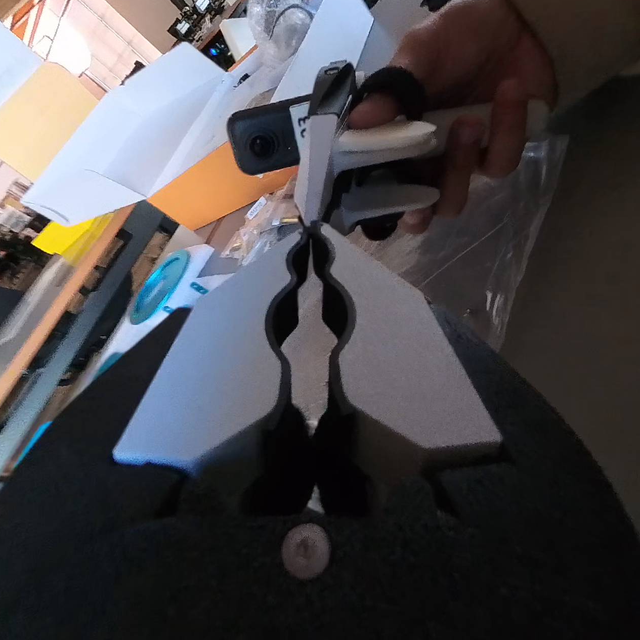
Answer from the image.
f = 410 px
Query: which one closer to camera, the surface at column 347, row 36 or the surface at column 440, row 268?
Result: the surface at column 440, row 268
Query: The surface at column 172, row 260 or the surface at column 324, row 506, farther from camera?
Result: the surface at column 172, row 260
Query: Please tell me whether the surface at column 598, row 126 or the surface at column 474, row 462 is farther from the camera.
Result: the surface at column 598, row 126
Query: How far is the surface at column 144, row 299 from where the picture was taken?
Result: 57.0 centimeters
